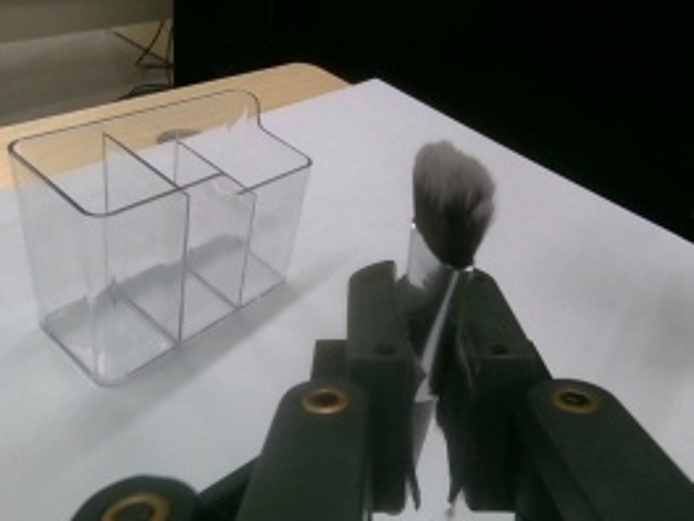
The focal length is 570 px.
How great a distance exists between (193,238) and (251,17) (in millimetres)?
1336

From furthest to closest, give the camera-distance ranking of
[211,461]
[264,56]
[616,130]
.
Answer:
[264,56]
[616,130]
[211,461]

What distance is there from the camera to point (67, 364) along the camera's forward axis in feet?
0.899

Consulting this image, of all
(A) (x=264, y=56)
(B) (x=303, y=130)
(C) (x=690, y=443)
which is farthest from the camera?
(A) (x=264, y=56)

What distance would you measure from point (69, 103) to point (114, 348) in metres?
1.670

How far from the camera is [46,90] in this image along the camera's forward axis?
5.572 feet

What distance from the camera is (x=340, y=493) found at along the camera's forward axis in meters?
0.055

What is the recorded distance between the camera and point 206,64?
1434mm

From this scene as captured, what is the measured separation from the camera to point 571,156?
1058 mm

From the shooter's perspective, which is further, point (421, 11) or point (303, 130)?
point (421, 11)

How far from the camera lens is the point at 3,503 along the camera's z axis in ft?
0.723

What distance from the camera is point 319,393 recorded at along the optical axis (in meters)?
0.071

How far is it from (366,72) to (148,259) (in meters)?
1.148

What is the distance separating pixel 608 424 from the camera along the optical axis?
2.43 inches

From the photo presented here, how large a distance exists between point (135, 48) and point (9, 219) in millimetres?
1834

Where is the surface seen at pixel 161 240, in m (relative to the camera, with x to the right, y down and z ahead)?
(-0.077, -0.008, 0.240)

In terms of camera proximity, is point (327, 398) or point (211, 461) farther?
point (211, 461)

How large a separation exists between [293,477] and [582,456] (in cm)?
3.0

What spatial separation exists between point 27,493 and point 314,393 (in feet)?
0.690

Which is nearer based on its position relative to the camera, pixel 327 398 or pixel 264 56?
pixel 327 398

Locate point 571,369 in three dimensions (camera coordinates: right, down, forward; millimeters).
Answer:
(141, 68, 351)

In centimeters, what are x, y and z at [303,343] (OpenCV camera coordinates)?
(-2.4, 4.6, 31.7)

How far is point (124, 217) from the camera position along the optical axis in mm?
216
